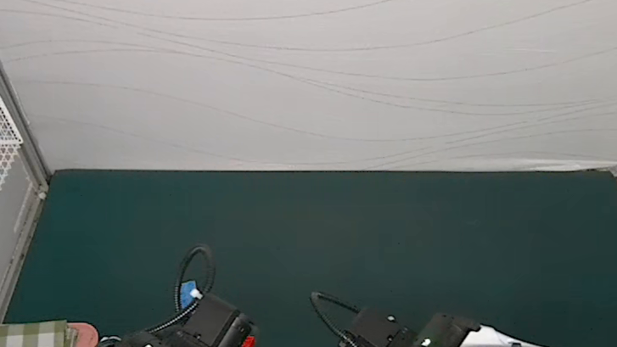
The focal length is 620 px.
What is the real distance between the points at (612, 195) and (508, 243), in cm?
28.0
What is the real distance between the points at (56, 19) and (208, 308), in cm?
62.8
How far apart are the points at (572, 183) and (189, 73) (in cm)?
78.6
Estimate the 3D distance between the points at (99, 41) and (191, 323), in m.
0.612
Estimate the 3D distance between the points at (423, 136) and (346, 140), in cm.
15.1
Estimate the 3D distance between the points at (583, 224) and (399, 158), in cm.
37.2
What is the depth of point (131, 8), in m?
0.994
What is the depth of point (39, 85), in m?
1.092
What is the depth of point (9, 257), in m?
1.163
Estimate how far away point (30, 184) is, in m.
1.243
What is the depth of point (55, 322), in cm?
99.1
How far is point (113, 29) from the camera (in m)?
1.017
